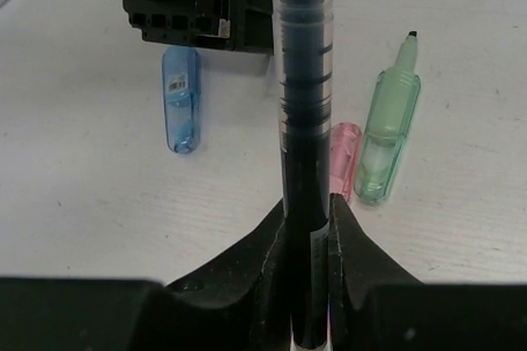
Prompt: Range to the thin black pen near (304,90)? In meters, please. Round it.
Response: about 0.08 meters

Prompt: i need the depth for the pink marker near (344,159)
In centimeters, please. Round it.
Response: about 27 centimeters

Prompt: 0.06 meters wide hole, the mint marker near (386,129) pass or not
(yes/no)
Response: yes

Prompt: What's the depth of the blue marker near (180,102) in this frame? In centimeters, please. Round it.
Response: about 32 centimeters

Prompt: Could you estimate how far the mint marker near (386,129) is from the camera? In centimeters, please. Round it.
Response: about 27 centimeters

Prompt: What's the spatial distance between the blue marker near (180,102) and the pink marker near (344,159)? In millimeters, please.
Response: about 129 millimeters

